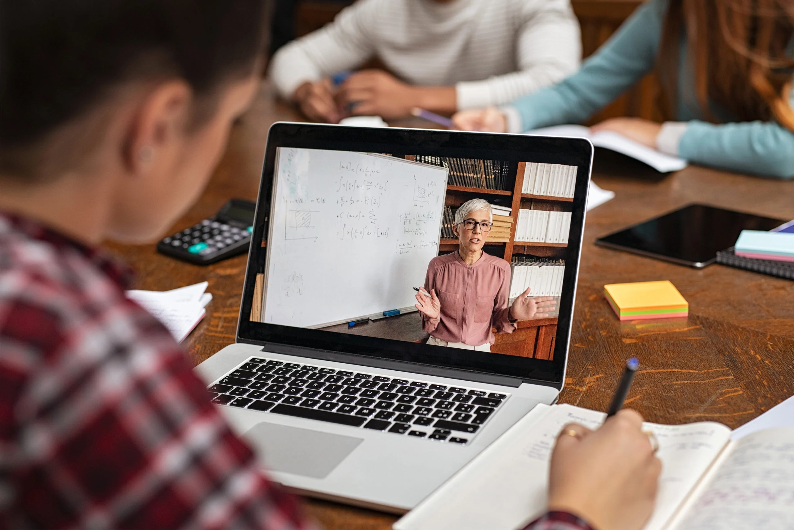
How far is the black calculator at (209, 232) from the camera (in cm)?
104.5
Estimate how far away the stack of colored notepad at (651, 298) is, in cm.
83.5
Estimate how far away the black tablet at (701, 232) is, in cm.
105.7
